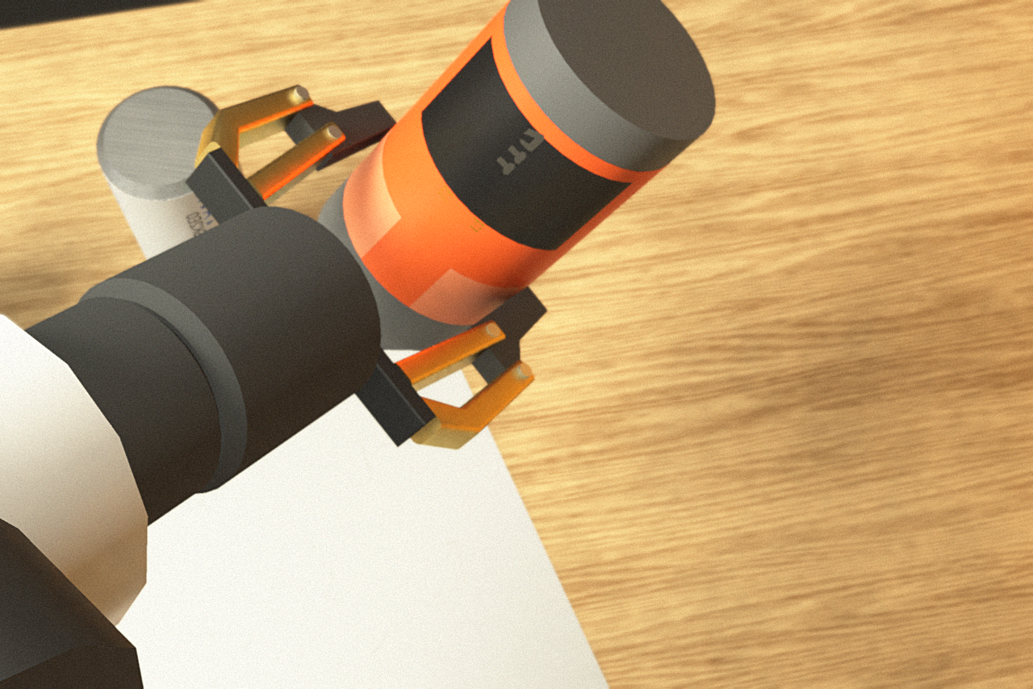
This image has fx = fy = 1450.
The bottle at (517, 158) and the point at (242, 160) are 0.363 meters apart.
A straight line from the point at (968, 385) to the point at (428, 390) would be 0.255 meters long.
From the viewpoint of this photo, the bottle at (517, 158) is 0.396 meters away.
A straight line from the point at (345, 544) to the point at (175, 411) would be 0.341 meters long.
